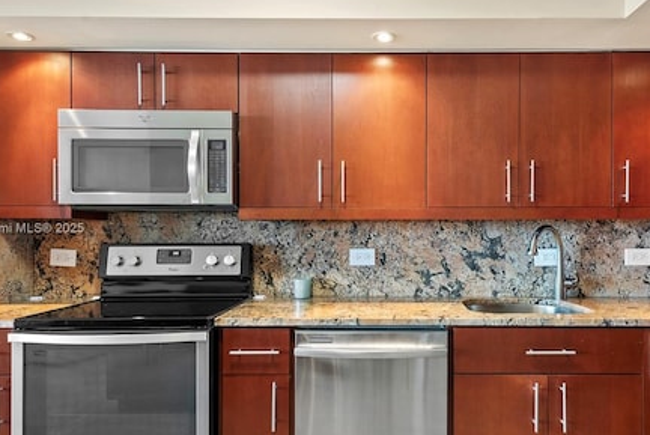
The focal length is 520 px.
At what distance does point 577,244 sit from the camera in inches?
105

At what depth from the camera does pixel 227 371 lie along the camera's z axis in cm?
213

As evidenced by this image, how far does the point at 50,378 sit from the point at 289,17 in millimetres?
1730

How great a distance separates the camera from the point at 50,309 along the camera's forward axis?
98.1 inches

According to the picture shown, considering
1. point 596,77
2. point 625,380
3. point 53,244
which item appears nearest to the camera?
point 625,380

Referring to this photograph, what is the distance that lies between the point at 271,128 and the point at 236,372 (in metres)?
1.14

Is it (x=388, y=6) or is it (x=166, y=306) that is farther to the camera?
(x=166, y=306)

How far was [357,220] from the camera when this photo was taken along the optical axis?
2.69m

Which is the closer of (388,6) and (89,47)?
(388,6)

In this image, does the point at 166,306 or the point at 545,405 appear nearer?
the point at 545,405

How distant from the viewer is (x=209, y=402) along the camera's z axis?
2.09 metres

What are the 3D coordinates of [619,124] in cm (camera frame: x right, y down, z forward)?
(141, -45, 238)

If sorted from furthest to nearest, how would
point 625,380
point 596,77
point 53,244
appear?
point 53,244 > point 596,77 > point 625,380

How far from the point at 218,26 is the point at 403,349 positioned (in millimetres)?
1561

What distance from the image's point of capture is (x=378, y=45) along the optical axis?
245 cm

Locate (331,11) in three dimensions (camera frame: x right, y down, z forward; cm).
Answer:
(3, -84, 215)

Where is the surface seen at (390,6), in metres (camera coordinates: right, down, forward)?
(0.27, -0.86, 2.12)

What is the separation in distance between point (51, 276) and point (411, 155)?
2026 mm

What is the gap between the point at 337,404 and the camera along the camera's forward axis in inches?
82.0

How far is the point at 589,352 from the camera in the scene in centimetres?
200

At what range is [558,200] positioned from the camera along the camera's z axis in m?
2.40

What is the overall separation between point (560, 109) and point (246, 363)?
1843 mm

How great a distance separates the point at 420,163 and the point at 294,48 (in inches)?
32.0
